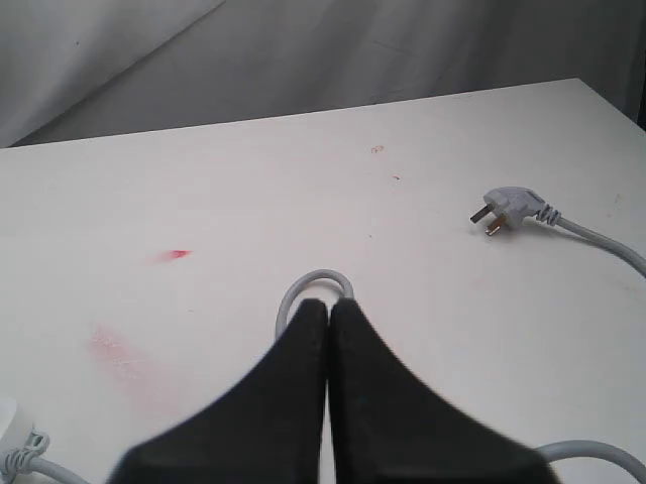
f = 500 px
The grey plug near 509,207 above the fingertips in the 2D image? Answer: Yes
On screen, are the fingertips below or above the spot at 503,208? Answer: Below
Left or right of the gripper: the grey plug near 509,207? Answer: right
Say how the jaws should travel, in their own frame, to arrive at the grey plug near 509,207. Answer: Right 150 millimetres, down 55 millimetres, forward 273 millimetres
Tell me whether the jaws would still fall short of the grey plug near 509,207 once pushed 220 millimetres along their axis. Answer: Yes
